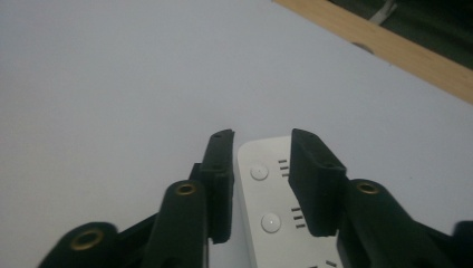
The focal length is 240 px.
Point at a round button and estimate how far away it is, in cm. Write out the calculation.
Position in the image: (270, 220)
Edge pixels: (261, 223), (280, 223)
Apparent size = 280 - 261 = 19 px
Physical size ~ 1.4 cm
Distance = focal length * physical size / apparent size = 240 * 1.4 / 19 = 17.7 cm
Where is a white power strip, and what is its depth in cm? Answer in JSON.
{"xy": [282, 246], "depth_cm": 17.0}
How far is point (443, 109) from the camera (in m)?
0.276
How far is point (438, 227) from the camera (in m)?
0.213
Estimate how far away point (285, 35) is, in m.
0.326
